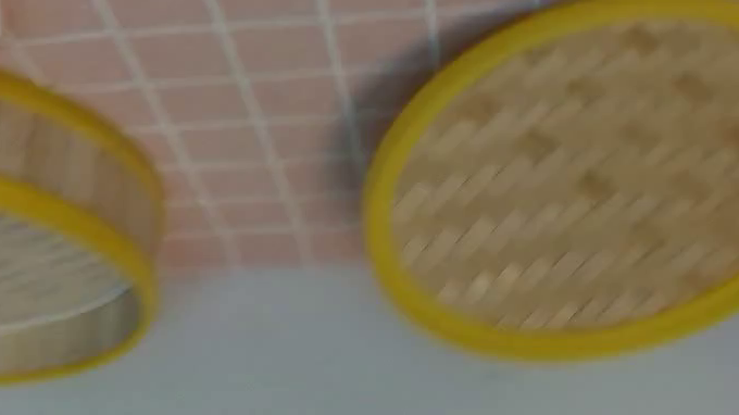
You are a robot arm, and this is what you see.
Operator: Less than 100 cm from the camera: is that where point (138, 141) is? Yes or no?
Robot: Yes
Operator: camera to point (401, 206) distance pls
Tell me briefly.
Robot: Point (401, 206) sits about 47.4 cm away.
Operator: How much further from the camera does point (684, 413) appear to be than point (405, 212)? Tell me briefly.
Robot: Around 8.9 cm, I think.
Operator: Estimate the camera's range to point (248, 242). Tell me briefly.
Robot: Around 62.1 cm.
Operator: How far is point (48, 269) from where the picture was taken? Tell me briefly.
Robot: It's about 55.4 cm away.
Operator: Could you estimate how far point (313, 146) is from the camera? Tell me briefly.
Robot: Roughly 52.3 cm.
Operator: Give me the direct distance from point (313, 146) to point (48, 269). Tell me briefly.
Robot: I get 16.4 cm.
